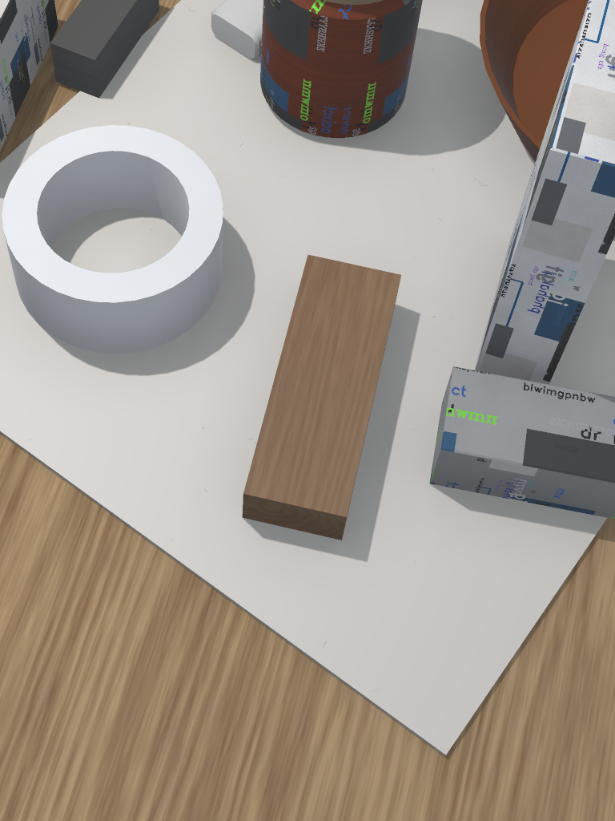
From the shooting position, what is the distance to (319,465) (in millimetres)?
630

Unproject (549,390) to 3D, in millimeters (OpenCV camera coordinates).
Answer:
(117, -10, 644)

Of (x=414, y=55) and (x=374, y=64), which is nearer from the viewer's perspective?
(x=374, y=64)

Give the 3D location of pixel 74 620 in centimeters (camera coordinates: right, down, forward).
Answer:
(-10.8, 9.8, 61.7)

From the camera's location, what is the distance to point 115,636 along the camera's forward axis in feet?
2.018

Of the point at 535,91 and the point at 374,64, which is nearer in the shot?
the point at 374,64

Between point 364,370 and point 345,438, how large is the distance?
0.128 feet

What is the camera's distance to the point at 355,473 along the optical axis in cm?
62.9

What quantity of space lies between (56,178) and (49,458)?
145mm

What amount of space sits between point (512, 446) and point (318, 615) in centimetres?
12.1

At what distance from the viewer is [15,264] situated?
659 millimetres

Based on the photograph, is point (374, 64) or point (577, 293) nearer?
point (577, 293)

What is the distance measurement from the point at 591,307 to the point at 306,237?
15.9 cm

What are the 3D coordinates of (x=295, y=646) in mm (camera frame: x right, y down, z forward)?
(-6, 109, 617)

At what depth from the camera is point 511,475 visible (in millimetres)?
635

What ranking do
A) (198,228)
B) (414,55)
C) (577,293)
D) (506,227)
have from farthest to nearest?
(414,55)
(506,227)
(198,228)
(577,293)

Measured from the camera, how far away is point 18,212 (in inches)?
26.13

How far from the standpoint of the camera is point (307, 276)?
0.681m

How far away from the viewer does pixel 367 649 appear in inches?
24.27

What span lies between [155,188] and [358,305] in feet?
0.420

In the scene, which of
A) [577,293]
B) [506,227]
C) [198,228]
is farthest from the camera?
[506,227]

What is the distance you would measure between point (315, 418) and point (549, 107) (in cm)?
26.4

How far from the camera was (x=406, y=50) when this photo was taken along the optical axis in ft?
2.353
